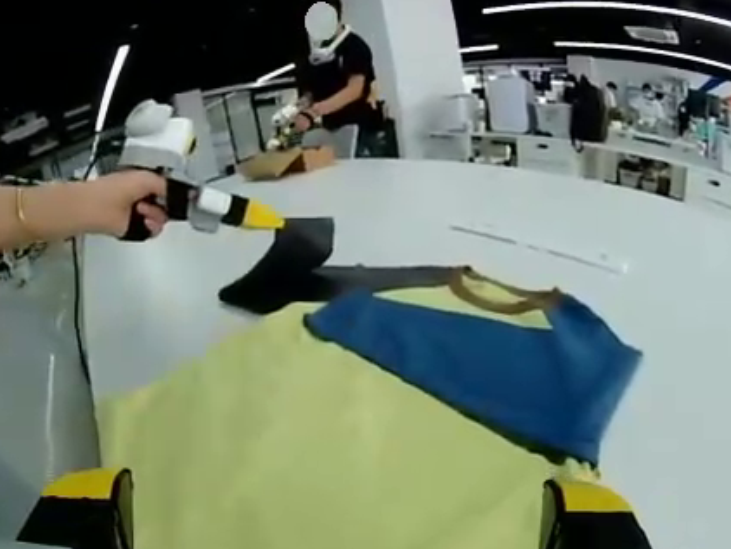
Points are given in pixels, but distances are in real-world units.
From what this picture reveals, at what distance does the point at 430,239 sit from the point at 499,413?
0.36 meters

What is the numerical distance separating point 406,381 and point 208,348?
0.696 feet

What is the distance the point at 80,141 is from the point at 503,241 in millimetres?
6230

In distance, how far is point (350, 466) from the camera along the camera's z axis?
0.696 feet

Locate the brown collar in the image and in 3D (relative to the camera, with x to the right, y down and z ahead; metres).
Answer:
[499,293], at (0.148, 0.019, 0.386)

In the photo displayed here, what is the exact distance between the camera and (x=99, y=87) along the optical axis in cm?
362.3

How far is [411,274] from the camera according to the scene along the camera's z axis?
1.484ft

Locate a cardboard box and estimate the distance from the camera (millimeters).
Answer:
[283, 161], 1372 millimeters

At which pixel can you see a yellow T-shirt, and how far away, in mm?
[336, 465], 215 mm

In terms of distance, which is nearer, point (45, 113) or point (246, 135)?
point (45, 113)

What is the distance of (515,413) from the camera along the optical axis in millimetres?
233

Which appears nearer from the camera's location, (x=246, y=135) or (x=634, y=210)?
(x=634, y=210)

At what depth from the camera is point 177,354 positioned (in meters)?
0.35

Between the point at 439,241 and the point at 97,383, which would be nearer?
the point at 97,383

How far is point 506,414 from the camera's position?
9.16 inches

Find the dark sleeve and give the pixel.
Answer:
(290, 265)

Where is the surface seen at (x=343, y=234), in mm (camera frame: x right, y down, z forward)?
(-37, -69, 636)

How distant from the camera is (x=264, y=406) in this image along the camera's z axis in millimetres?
272

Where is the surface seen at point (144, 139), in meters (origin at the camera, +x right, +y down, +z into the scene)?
(-0.198, -0.130, 0.278)

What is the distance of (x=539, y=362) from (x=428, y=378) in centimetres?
9.6

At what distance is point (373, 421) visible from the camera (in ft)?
0.81
